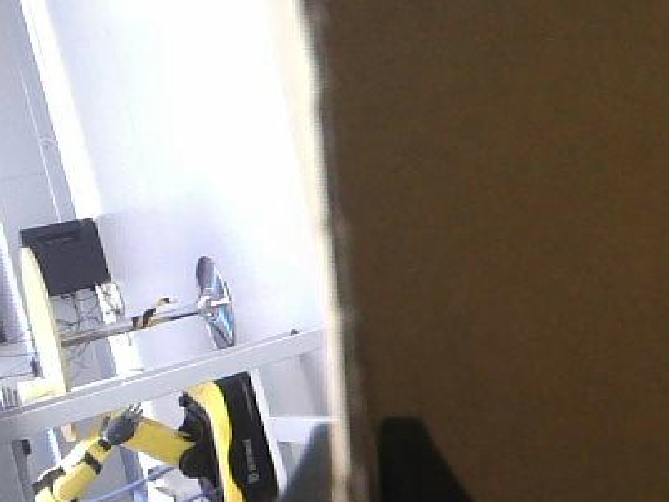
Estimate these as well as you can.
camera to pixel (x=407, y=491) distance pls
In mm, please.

Close to 93 mm.

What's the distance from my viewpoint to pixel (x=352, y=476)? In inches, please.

Somewhere near 3.9 in.

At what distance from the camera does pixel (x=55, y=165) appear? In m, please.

3.912 m, roughly.

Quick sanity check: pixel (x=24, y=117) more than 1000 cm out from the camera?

No.

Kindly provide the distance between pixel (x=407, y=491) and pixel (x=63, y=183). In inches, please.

Around 159.4 in.

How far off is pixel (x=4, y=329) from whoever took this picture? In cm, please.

Roughly 381.0 cm from the viewpoint.

